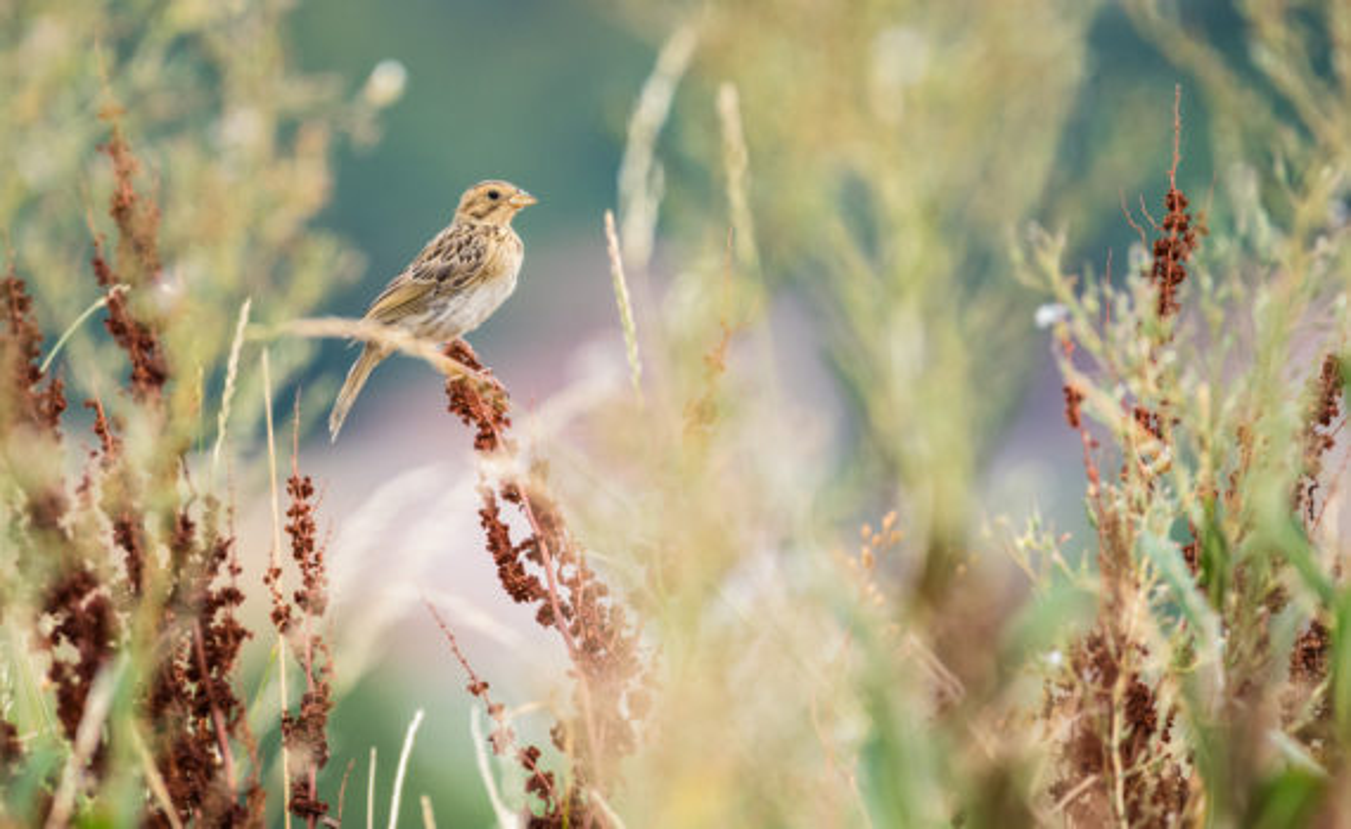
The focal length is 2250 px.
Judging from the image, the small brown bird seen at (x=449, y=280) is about 0.14 meters long.
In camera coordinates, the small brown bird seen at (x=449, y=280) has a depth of 1.00 meters.
